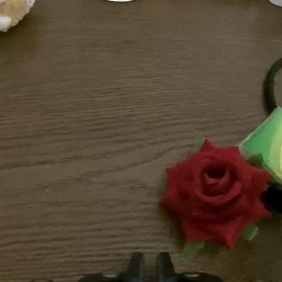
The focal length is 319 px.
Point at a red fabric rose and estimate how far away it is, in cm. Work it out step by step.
Location: (213, 195)
Opposite edges: (178, 223), (256, 166)
Size in the image = √((256 − 178)² + (223 − 166)²) = 97 px
Actual size ≈ 5.7 cm
Depth = focal length × actual size ÷ size in the image = 319 × 5.7 ÷ 97 = 18.7 cm
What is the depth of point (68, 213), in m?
0.184
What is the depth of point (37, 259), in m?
0.170
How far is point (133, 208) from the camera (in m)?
0.192
